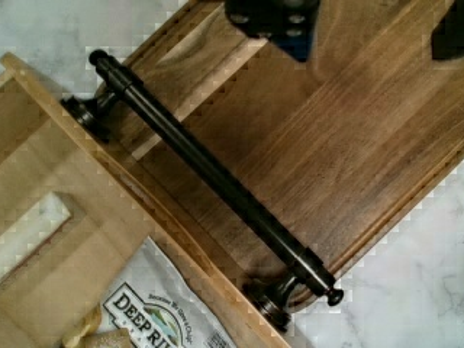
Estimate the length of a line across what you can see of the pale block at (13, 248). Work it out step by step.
Actual size ~ 3.0 cm
Edges: (1, 235), (24, 260)
Size in the image = sqrt((24 - 1)**2 + (260 - 235)**2) = 34 px
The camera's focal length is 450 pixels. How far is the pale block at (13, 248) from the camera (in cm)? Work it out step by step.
Depth = focal length * actual size / size in the image = 450 * 3.0 / 34 = 39.7 cm
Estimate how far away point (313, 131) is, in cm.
45.5
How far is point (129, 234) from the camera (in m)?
0.430
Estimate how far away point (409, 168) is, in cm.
44.6
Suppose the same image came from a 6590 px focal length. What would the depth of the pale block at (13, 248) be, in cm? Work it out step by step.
Depth = focal length * actual size / size in the image = 6590 * 3.0 / 34 = 581.5 cm
